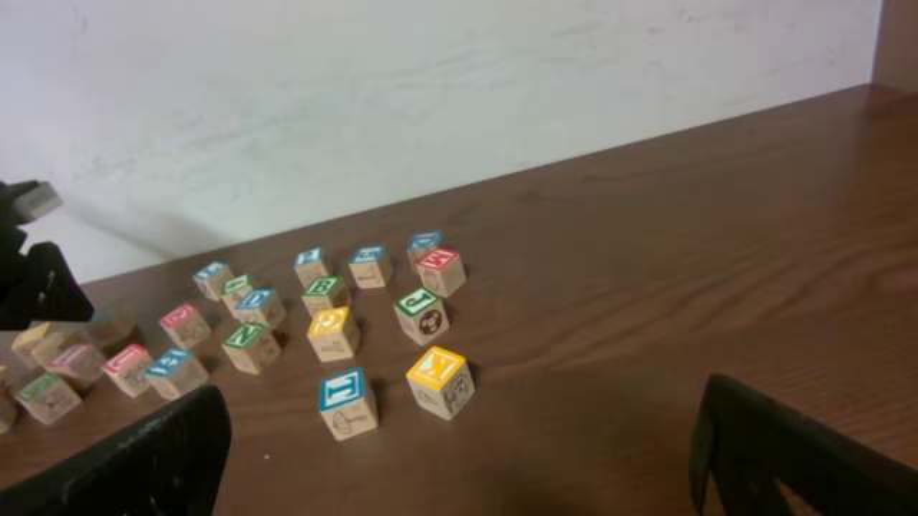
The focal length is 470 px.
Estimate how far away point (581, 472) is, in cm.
25.1
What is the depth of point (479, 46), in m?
0.55
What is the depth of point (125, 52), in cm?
51.6
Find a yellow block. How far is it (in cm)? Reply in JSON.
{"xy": [438, 366], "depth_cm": 30.1}
